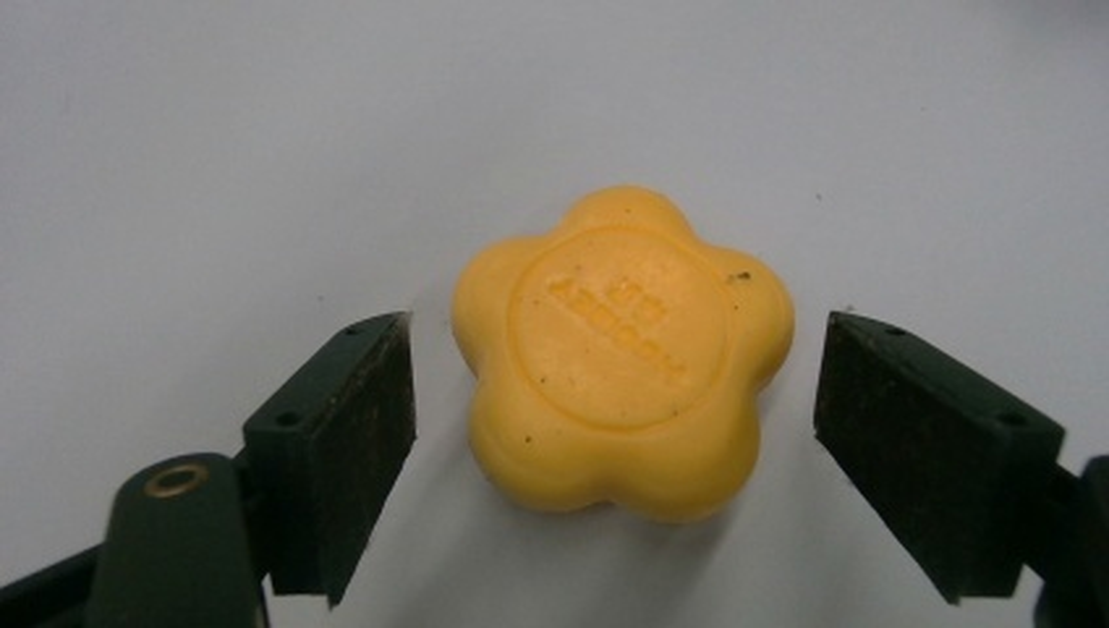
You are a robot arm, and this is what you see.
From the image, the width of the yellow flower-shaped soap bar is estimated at 2.4 inches.
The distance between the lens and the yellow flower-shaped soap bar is 3.9 inches.
